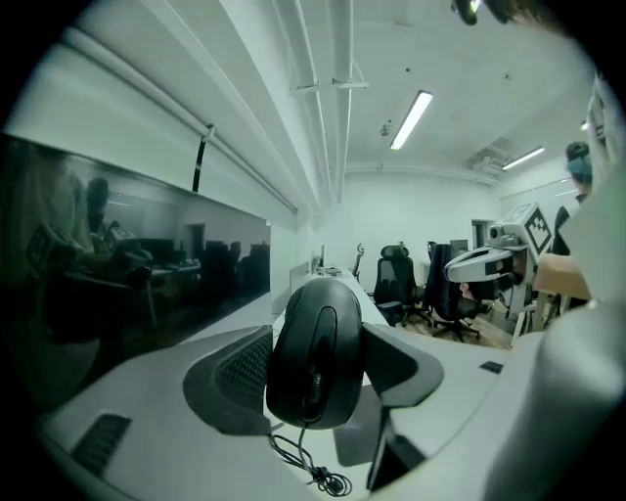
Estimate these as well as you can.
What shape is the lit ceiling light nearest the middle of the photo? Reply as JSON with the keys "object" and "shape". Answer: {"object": "ceiling light", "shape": "long, thin rectangle"}
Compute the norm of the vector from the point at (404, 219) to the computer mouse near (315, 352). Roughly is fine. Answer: 11 ft
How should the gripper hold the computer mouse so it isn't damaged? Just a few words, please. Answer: Gently, by its sides.
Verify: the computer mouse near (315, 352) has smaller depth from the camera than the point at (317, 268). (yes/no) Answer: yes
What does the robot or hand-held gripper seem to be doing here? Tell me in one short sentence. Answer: It seems to be picking up or holding a black computer mouse above a white table.
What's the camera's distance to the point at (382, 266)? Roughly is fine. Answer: 6 ft
